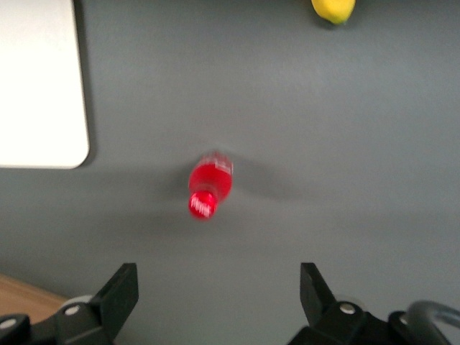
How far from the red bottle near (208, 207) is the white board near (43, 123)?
~309 mm
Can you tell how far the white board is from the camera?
The depth is 408 mm.
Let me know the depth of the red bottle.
275 mm.
